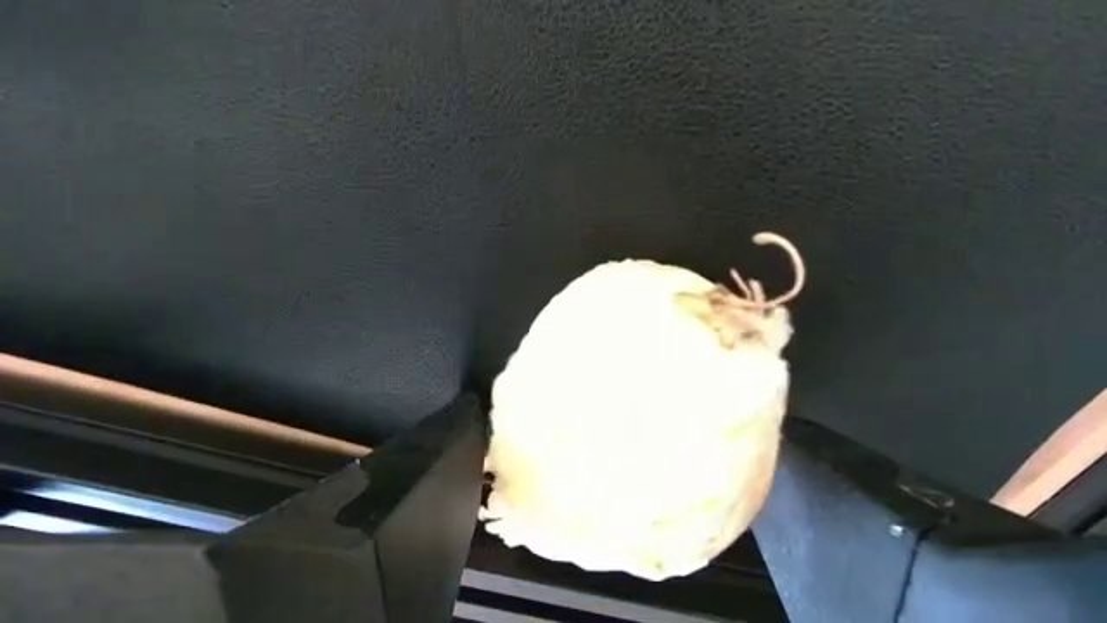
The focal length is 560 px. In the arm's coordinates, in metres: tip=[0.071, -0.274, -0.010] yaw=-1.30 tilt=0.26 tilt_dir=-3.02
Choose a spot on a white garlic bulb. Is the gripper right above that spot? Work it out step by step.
White garlic bulb: at (632, 416)
Spot straight below the gripper: (610, 414)
Offset right in the image ≈ 0.002 m
Offset up in the image ≈ 0.017 m
Image right, in the arm's axes = (cos(yaw), sin(yaw)) = (cos(-1.30), sin(-1.30)) = (0.267, -0.964)
Image up, in the arm's axes = (-sin(yaw), cos(yaw)) = (0.964, 0.267)
Move = offset right · image right + offset up · image up = 0.002 · (0.267, -0.964) + 0.017 · (0.964, 0.267) = (0.017, 0.003) m
Goal = tip + move = (0.071, -0.274) + (0.017, 0.003) = (0.088, -0.271) m
Distance to move = √(0.017² + 0.003²) = 0.017 m
Lined up (within 0.02 m)? 0.017 < 0.02, so yes
